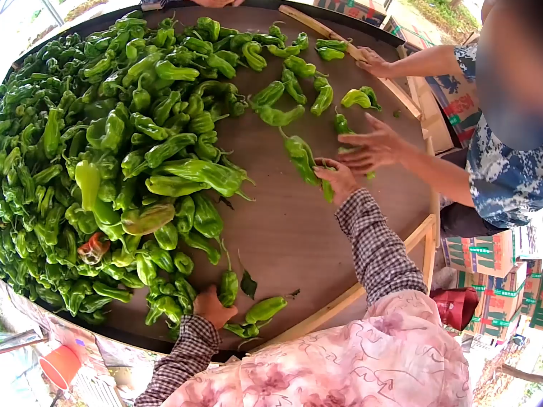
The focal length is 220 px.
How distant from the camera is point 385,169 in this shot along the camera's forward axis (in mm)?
504

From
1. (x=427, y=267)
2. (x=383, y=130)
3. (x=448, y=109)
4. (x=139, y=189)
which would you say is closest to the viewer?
(x=139, y=189)

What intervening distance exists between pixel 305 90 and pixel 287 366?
0.65m

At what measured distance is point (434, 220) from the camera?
1.821ft

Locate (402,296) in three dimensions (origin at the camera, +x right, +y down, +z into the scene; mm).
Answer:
(190, 131, 257)

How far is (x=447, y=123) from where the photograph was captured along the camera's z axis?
0.84 metres

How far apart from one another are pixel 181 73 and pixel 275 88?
23.2 centimetres

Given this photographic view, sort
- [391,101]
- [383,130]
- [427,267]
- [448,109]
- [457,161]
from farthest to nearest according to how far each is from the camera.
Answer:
[448,109], [457,161], [391,101], [427,267], [383,130]

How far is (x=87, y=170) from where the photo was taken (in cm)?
30.5

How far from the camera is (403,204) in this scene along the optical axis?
563mm

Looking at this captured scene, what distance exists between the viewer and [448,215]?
778 millimetres

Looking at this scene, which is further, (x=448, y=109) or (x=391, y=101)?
(x=448, y=109)

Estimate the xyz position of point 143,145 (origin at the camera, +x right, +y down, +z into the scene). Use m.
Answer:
(-0.257, -0.120, 0.383)

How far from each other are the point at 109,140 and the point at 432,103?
1.34 meters

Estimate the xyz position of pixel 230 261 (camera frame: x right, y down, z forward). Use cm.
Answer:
(-9.2, 13.0, 48.0)

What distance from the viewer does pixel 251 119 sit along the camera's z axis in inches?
21.40

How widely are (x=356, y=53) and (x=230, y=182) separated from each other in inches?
25.08

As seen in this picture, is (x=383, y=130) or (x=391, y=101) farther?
(x=391, y=101)

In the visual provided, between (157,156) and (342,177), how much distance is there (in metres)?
0.37

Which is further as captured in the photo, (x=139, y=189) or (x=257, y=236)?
(x=257, y=236)

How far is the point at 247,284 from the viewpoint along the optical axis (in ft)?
1.60

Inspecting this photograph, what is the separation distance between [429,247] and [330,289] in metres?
0.36

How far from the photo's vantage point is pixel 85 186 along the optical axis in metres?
0.30
